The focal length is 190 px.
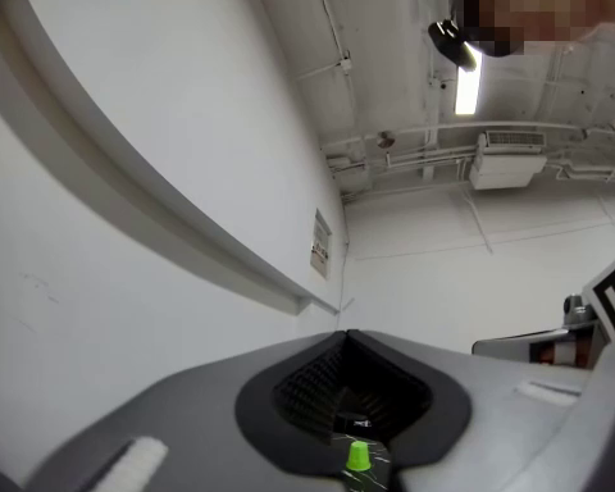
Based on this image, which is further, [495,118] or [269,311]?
[495,118]

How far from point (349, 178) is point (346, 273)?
1.217 m

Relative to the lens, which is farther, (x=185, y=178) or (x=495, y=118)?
(x=495, y=118)

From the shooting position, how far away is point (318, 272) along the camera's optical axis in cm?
164.8

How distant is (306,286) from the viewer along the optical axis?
1.321 meters

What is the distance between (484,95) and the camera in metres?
1.217

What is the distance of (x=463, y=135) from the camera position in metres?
1.776

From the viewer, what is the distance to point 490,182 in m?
1.696

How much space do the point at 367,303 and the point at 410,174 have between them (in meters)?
1.889

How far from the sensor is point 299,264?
1.255m

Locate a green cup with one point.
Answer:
(359, 456)

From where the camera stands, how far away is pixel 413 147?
77.85 inches

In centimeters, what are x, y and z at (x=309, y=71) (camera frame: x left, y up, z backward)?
(3.9, 156.7, -136.0)

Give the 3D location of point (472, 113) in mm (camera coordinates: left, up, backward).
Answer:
(-1419, 1190, -1100)

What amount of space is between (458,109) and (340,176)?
151.4 cm

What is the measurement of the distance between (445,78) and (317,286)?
2.324 m

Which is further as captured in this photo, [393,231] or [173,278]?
[393,231]

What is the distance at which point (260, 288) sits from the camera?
3.703 ft
